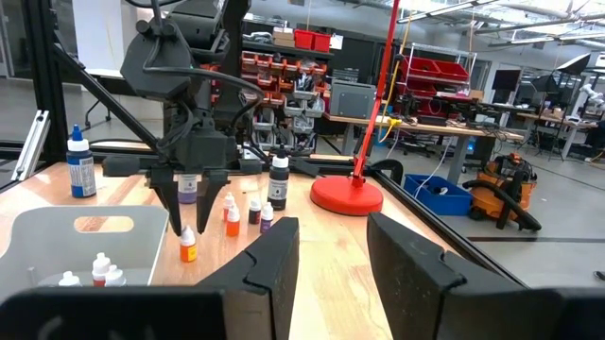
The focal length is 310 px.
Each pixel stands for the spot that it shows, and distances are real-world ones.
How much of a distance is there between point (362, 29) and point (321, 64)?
2.901 metres

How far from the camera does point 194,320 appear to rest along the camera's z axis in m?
0.035

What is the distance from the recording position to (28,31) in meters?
0.555

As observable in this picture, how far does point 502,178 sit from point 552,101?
272.6 centimetres

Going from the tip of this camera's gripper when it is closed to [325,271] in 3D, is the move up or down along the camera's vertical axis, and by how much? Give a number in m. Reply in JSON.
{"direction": "down", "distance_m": 0.108}

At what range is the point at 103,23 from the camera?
451.4 centimetres

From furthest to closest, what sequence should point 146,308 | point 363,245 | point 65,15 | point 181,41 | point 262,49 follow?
point 65,15
point 262,49
point 363,245
point 181,41
point 146,308

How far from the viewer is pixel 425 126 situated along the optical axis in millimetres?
2594

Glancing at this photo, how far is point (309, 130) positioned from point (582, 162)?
224.16 inches

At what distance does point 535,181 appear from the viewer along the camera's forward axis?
8.667 feet

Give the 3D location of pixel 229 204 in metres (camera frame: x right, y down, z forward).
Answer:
(-0.114, 0.047, 0.464)

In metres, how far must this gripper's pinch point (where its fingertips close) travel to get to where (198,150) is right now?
0.250

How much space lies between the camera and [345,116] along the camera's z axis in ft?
8.082

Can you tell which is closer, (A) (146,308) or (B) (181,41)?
(A) (146,308)

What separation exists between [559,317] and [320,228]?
473mm

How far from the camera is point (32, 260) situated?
315 millimetres

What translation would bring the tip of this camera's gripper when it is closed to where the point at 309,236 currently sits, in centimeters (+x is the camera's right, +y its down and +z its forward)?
(-0.2, 7.9, 36.3)

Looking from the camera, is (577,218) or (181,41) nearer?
(181,41)

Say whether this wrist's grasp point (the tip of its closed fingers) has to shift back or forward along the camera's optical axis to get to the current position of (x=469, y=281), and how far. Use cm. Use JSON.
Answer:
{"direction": "back", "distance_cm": 5.0}

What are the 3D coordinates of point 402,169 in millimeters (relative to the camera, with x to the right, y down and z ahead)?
(264, -10, 819)

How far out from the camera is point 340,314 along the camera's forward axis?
0.323m

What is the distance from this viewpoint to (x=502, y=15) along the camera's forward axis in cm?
483.8

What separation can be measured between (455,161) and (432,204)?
708mm

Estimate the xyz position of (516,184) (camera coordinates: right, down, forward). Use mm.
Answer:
(1830, 97, 2601)

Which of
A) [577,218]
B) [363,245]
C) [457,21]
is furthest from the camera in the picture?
[457,21]

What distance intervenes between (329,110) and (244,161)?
7.058ft

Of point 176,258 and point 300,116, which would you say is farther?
point 300,116
